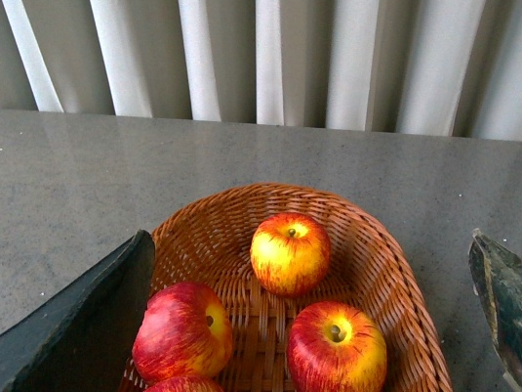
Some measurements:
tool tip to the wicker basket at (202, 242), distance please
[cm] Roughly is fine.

31

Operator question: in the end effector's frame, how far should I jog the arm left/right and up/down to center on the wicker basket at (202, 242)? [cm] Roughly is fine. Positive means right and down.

-8, 20

